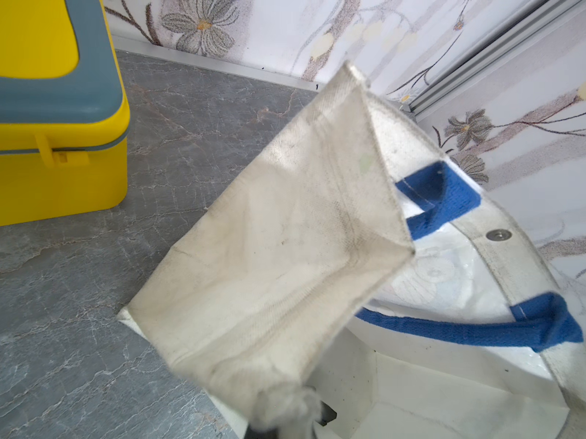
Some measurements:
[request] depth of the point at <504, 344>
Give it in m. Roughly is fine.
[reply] 0.17
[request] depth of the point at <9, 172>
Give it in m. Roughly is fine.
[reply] 0.13
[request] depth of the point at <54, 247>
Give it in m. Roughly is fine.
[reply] 0.20
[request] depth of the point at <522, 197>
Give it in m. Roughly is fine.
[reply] 0.58
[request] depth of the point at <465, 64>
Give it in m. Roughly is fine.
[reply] 0.61
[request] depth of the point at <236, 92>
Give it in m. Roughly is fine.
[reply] 0.33
